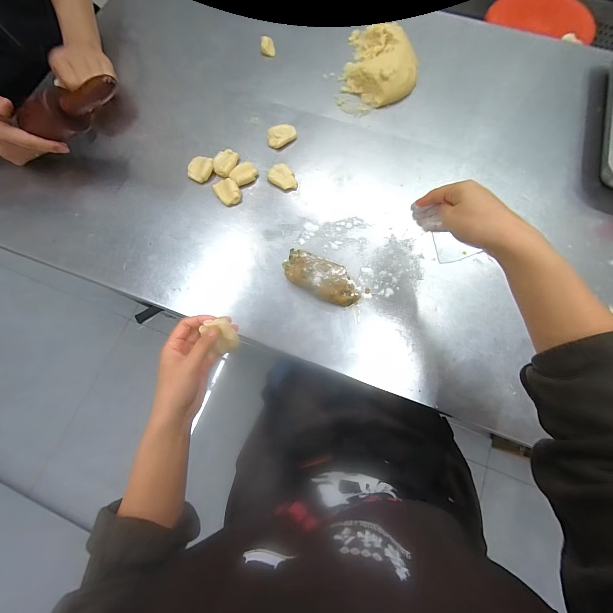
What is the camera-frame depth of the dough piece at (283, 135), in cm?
51.7
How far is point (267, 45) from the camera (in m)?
0.58
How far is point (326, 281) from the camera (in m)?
0.42
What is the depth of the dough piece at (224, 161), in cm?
50.6
